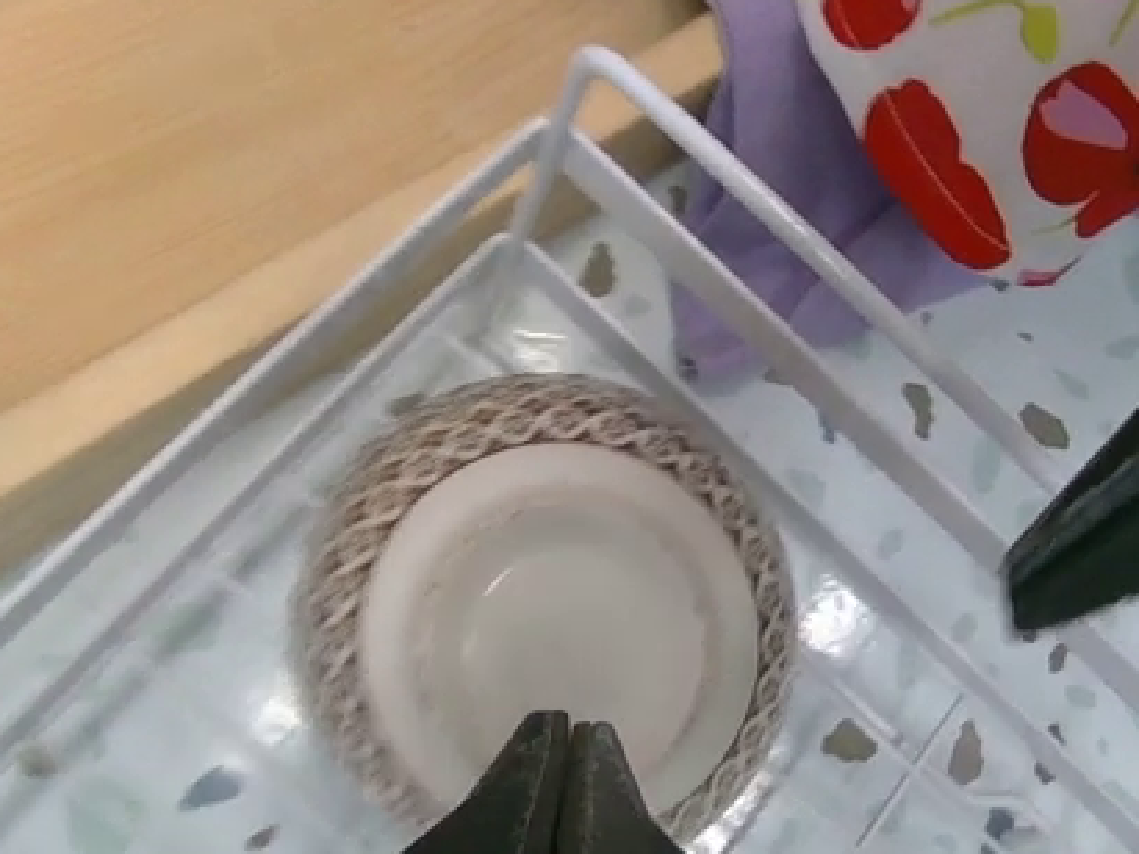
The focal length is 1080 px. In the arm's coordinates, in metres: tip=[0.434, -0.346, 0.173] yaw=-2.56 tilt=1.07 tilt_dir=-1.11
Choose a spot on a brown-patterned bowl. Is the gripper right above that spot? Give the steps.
Brown-patterned bowl: at (536, 544)
Where the gripper would land: (471, 769)
Gap right in the picture ≈ 0.000 m
Gap up in the picture ≈ 0.035 m
Picture right, in the arm's axes = (cos(yaw), sin(yaw)) = (cos(-2.56), sin(-2.56)) = (-0.836, -0.549)
Picture up, in the arm's axes = (-sin(yaw), cos(yaw)) = (0.549, -0.836)
Move = gap right * picture right + gap up * picture up = 0.000 * (-0.836, -0.549) + 0.035 * (0.549, -0.836) = (0.019, -0.029) m
New position = tip + move = (0.434, -0.346) + (0.019, -0.029) = (0.453, -0.375) m
Length of the move = sqrt(0.019^2 + (-0.029)^2) = 0.035 m
Lined up (within 0.02 m)? 0.035 >= 0.02, so no
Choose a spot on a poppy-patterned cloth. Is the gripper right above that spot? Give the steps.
Poppy-patterned cloth: at (1035, 51)
Where the gripper would land: (471, 769)
Gap right in the picture ≈ 0.110 m
Gap up in the picture ≈ 0.155 m
Picture right, in the arm's axes = (cos(yaw), sin(yaw)) = (cos(-2.56), sin(-2.56)) = (-0.836, -0.549)
Picture up, in the arm's axes = (-sin(yaw), cos(yaw)) = (0.549, -0.836)
Move = gap right * picture right + gap up * picture up = 0.110 * (-0.836, -0.549) + 0.155 * (0.549, -0.836) = (-0.007, -0.190) m
New position = tip + move = (0.434, -0.346) + (-0.007, -0.190) = (0.427, -0.536) m
Length of the move = sqrt((-0.007)^2 + (-0.190)^2) = 0.190 m
Lined up (within 0.02 m)? 0.190 >= 0.02, so no
